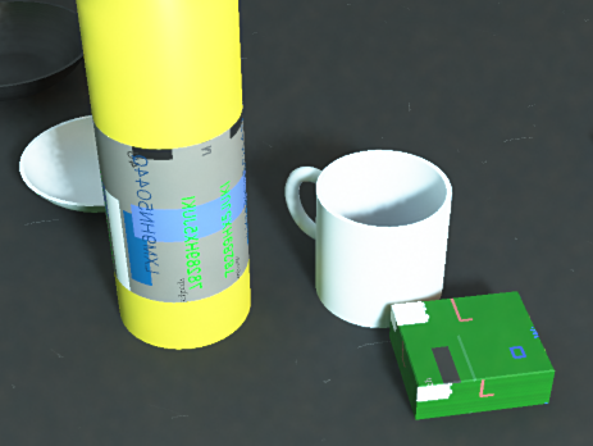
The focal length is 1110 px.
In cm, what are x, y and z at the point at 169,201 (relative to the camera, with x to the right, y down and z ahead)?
(-7.3, -1.2, 64.6)

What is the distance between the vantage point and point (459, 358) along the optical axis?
0.67 metres

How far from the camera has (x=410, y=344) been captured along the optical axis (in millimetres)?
678

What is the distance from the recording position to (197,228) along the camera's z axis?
66.2 cm

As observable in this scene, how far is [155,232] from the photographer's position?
660mm

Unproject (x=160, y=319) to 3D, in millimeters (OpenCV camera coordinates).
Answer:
(-86, 61, 704)

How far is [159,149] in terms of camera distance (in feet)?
2.04

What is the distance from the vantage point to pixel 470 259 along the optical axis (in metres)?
0.79

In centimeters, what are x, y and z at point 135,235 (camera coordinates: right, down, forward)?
(-9.6, 0.7, 66.8)

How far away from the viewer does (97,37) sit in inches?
23.33

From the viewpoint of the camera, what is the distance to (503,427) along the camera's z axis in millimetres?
663

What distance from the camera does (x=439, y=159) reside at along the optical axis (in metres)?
0.89
